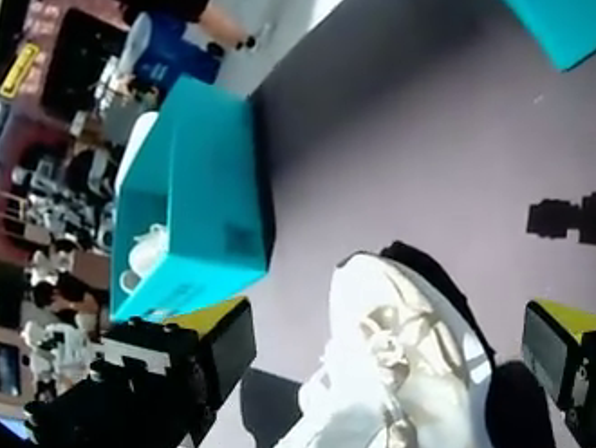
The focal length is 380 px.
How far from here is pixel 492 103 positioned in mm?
283

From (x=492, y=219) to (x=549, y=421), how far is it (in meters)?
0.169

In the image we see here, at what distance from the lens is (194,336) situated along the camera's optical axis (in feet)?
0.295

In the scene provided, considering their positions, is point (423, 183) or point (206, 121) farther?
point (206, 121)

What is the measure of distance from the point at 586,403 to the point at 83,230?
5458mm

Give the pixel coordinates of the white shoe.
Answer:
(392, 429)

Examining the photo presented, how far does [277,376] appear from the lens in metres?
0.459

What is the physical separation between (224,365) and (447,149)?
284mm

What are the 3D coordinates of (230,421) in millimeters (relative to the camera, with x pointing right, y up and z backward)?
(-122, -312, -542)

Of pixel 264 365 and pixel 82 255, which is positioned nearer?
pixel 264 365

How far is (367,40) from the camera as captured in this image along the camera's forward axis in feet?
1.411

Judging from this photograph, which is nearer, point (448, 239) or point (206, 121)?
point (448, 239)

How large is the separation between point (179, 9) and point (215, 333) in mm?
2419

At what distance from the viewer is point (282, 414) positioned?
442 millimetres

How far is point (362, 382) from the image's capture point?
230mm

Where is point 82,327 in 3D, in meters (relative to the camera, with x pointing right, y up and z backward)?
(-1.632, -0.804, -2.432)

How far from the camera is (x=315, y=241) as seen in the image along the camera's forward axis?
439 mm

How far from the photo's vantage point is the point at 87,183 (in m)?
3.506
